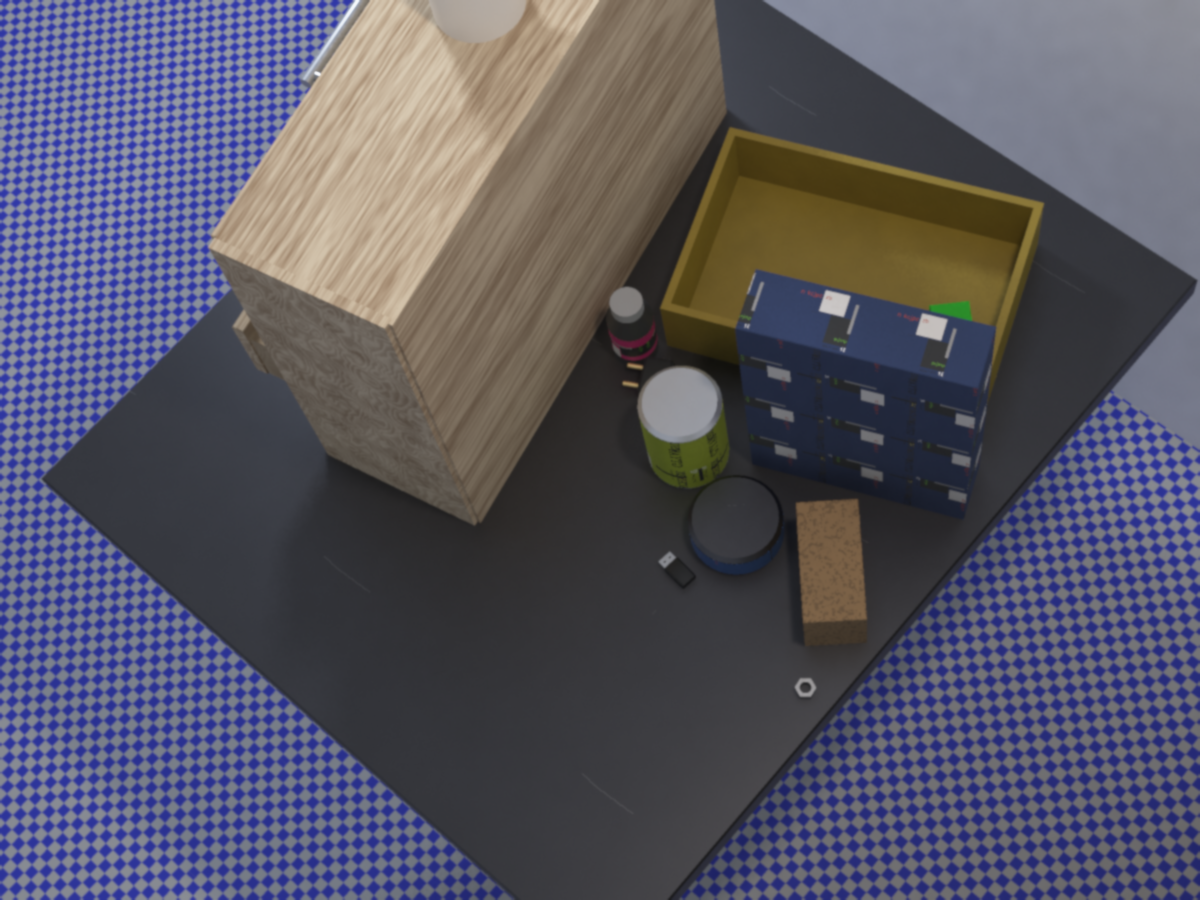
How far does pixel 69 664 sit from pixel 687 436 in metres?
1.224

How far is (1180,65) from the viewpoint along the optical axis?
205.6 centimetres

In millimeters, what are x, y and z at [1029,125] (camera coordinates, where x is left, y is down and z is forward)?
(-480, -362, 2347)

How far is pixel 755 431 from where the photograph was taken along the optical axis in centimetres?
184.2

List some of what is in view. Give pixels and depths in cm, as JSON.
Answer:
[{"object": "can", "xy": [736, 524], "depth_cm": 185.5}, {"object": "nut", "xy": [801, 684], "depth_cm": 181.9}]

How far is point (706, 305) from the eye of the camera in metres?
1.983

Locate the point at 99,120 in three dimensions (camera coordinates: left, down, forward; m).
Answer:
(0.731, -0.481, 3.069)

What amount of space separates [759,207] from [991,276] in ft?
0.759

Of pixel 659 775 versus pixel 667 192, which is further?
pixel 667 192

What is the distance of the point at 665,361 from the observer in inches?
76.36

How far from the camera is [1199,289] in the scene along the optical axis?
235.9 centimetres

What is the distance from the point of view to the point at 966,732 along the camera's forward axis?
8.370ft

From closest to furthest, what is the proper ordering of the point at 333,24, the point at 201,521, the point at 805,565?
the point at 805,565 → the point at 201,521 → the point at 333,24

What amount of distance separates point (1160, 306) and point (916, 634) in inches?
30.61

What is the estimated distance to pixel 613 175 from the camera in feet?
6.091

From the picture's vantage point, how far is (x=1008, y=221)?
1.939 meters

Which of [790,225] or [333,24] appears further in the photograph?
[333,24]

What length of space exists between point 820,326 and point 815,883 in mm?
1042
